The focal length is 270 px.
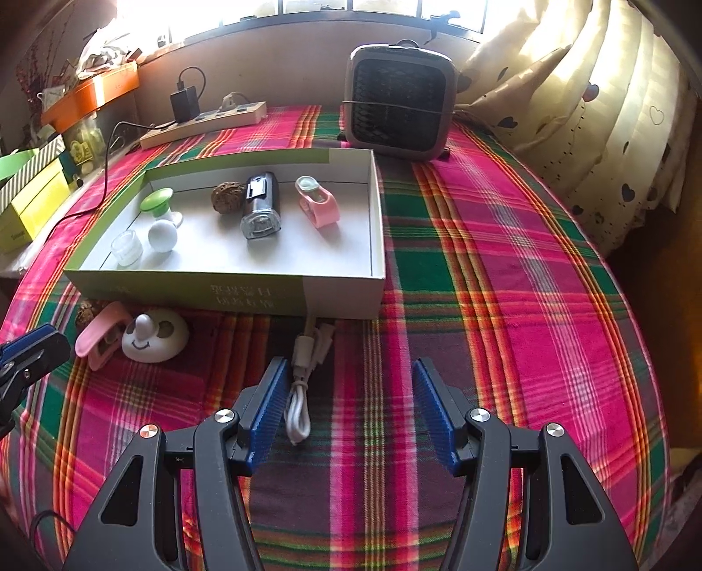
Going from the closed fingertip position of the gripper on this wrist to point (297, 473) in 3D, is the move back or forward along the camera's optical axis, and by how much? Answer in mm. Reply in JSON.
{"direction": "back", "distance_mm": 29}

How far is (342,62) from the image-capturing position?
0.393m

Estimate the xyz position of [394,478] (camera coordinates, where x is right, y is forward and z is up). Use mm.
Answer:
(20, 100, -82)

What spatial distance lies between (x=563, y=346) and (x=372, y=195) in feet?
0.583

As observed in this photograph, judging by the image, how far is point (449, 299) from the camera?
161 millimetres

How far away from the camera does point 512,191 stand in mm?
260

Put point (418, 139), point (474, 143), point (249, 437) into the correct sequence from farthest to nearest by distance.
point (474, 143) → point (418, 139) → point (249, 437)

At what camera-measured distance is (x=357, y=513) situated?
0.295ft

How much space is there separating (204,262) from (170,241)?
3.7 centimetres

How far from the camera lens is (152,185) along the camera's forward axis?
0.720 feet

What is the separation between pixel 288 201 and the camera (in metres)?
0.213

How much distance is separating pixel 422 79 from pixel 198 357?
29.8 centimetres

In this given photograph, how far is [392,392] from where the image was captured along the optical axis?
126 millimetres

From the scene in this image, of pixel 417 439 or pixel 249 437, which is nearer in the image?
pixel 249 437

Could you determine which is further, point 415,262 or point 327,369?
point 415,262

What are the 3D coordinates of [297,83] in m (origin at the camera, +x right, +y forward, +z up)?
(-0.106, 0.429, 0.440)

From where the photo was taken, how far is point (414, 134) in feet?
0.795

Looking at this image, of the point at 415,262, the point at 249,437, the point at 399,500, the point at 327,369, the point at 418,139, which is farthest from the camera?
the point at 418,139

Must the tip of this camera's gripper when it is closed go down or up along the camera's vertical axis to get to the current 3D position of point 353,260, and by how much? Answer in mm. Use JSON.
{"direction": "up", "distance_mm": 59}

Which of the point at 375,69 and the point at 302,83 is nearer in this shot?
the point at 375,69

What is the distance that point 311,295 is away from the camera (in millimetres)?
130

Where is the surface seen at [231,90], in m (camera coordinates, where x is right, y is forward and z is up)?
(-0.259, 0.427, 0.451)

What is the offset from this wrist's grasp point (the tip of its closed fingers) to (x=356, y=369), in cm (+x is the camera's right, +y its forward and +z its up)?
(0.3, 0.4, -0.1)

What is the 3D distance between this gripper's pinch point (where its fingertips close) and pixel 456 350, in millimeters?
60

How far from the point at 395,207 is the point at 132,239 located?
221 mm

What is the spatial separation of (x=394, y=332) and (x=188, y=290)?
0.117 meters

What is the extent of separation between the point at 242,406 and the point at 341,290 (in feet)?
0.227
